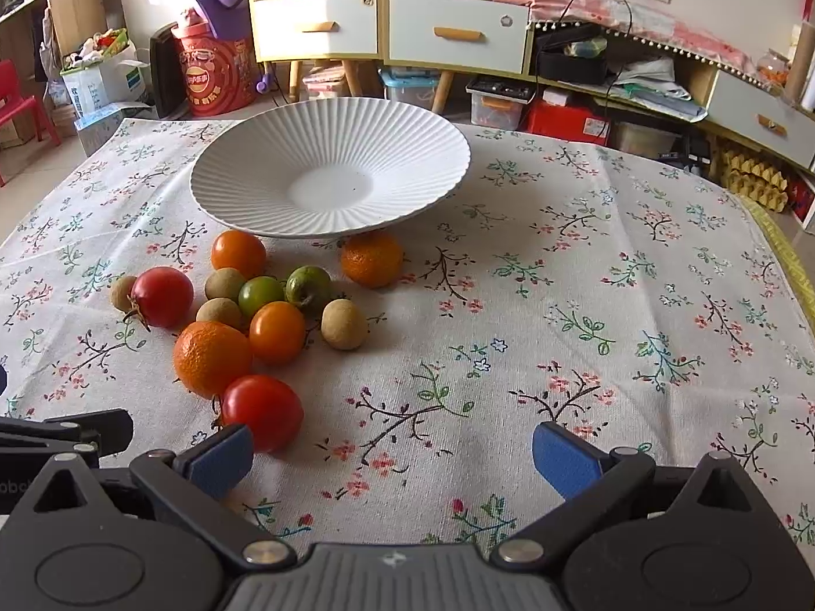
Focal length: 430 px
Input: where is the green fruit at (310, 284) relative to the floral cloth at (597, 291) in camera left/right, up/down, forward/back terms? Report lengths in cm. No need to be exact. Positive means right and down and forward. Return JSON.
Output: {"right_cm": -18, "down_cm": 0, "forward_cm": -2}
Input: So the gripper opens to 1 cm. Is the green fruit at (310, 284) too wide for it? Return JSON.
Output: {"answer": true}
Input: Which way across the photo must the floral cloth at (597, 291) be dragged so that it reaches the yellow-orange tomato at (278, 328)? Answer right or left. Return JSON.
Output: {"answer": "left"}
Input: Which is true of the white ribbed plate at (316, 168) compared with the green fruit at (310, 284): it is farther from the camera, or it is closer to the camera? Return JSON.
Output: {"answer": "farther"}
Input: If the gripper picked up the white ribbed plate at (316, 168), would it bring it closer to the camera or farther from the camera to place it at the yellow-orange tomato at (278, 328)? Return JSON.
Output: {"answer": "closer"}
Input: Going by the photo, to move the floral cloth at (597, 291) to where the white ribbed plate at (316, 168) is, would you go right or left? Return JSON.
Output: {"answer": "left"}
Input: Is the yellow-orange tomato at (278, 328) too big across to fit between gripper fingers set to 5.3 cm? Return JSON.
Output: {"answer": false}
